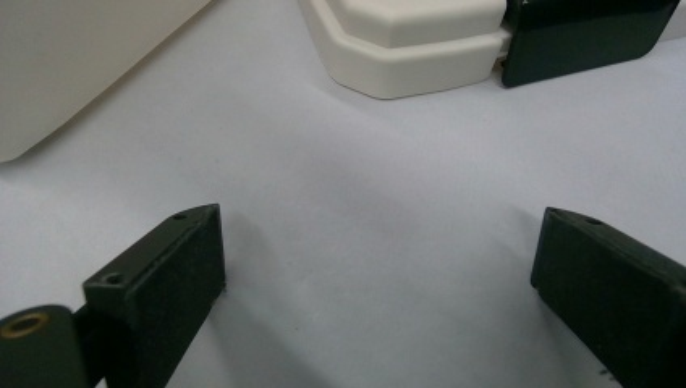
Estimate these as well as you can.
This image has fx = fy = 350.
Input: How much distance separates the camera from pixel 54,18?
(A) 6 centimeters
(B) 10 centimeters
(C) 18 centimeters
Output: (B) 10 centimeters
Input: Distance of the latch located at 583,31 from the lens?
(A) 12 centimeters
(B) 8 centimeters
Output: (A) 12 centimeters
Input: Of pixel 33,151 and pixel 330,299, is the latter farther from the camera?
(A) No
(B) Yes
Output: (A) No
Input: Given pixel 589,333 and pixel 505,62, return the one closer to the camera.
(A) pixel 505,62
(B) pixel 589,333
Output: (B) pixel 589,333
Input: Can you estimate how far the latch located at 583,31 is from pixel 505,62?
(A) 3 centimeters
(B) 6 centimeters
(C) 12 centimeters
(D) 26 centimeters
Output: (A) 3 centimeters
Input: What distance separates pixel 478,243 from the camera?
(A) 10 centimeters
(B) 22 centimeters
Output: (A) 10 centimeters
